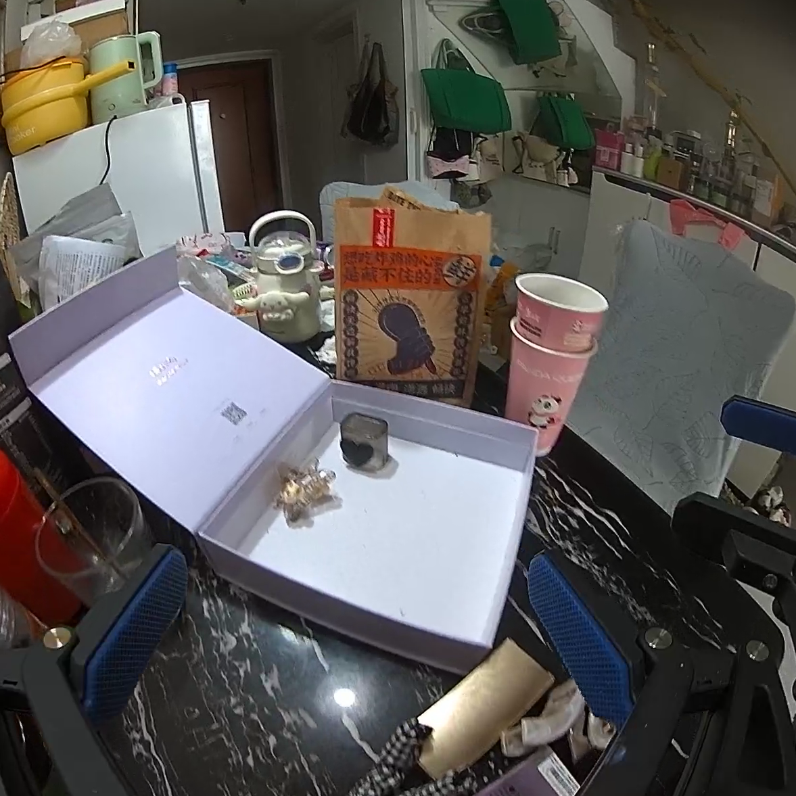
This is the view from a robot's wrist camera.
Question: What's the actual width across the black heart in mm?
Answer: Roughly 45 mm.

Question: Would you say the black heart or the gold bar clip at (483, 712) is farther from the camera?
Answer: The black heart.

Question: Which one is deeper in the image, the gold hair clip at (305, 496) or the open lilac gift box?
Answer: The gold hair clip.

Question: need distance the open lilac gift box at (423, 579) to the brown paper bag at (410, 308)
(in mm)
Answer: Roughly 253 mm.

